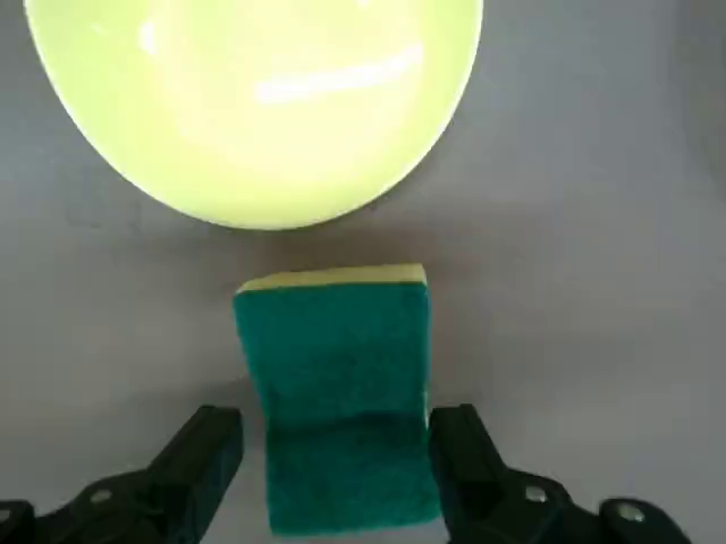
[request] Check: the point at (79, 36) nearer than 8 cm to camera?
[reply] no
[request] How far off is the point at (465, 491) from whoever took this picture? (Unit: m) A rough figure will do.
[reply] Roughly 0.10 m.
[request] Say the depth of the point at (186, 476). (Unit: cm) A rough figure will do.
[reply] Looks like 10 cm.
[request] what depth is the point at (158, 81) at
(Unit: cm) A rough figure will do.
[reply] Roughly 15 cm.
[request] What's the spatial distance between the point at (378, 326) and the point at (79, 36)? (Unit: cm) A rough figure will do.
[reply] 13 cm or so.
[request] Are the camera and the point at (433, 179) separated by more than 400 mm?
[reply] no
